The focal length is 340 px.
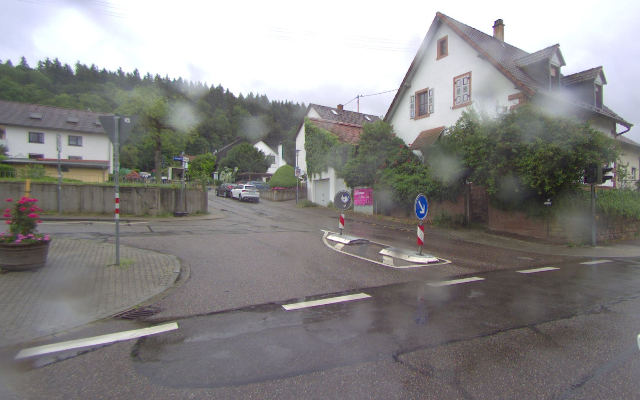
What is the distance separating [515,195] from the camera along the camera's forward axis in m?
13.9

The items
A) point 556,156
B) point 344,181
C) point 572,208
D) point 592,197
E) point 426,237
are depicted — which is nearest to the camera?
point 426,237

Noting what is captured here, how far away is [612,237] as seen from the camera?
47.2 ft

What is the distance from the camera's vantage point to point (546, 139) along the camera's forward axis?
40.0ft

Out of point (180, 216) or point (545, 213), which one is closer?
point (545, 213)

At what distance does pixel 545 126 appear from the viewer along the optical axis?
12391 millimetres

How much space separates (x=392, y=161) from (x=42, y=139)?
1996 inches

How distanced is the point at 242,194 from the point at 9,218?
24.5 m

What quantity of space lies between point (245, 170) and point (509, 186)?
3808 cm

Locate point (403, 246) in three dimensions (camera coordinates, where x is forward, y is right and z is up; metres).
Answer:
(8.97, 2.21, -1.17)

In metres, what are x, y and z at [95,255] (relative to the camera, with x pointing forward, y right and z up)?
(7.30, -4.77, -1.13)

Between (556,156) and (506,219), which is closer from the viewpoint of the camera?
(556,156)

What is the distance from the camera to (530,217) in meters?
13.5

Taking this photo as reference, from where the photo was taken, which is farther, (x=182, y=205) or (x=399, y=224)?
(x=182, y=205)

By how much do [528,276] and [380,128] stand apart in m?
11.2

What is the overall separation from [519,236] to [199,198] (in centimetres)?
1622

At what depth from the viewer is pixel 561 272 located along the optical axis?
12699mm

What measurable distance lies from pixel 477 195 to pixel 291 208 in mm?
11982

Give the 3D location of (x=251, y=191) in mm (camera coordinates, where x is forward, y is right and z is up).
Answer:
(31140, -6200, 718)

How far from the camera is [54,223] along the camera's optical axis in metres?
11.2

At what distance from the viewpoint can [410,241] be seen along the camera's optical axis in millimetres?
8859

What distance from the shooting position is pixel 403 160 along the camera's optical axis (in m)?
19.6

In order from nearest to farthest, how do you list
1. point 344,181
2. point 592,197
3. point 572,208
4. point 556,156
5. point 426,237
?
point 426,237, point 556,156, point 572,208, point 592,197, point 344,181
